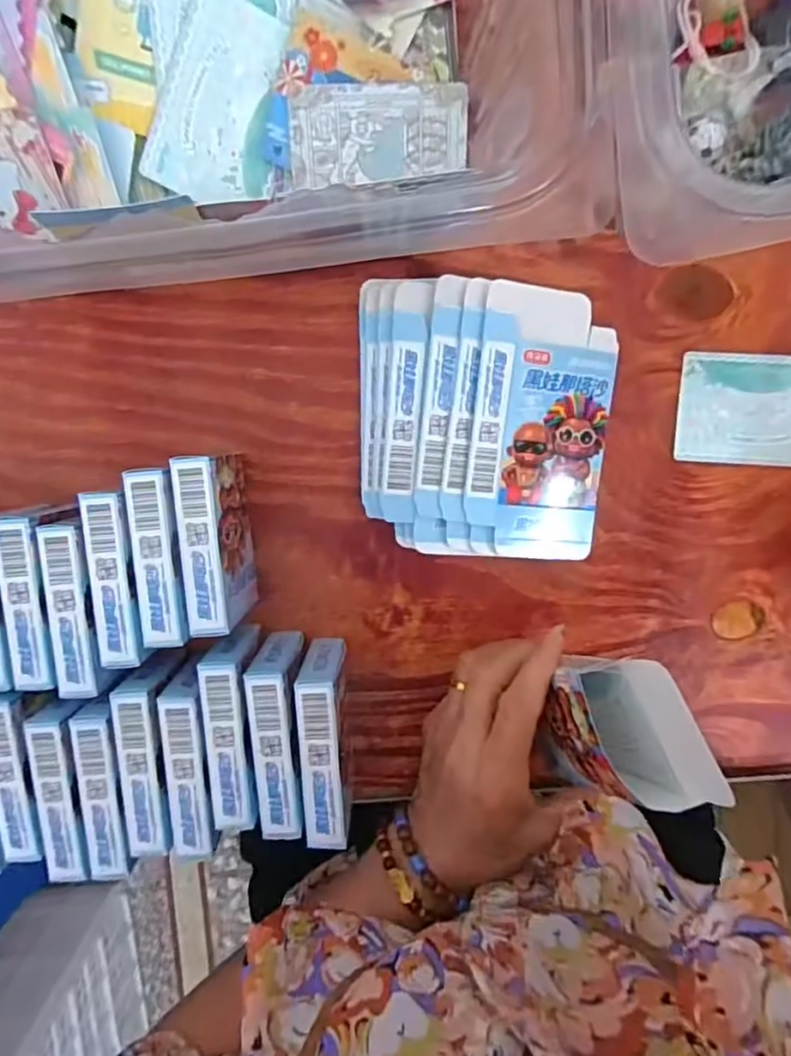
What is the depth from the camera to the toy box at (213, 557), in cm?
33.3
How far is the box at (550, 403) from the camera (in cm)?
33.3
